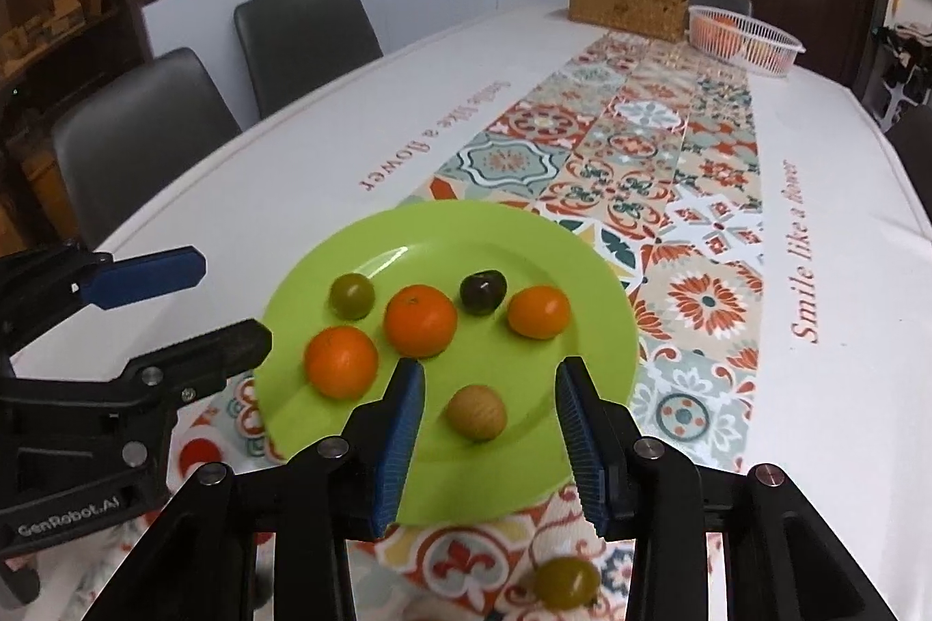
Operator: Find the true width of the dark plum.
Robot: ~2.7 cm
Operator: Estimate how far from the lens the green fruit is.
Robot: ~24.1 cm
Operator: What distance separates the green plate from the camera?
Robot: ~28.8 cm
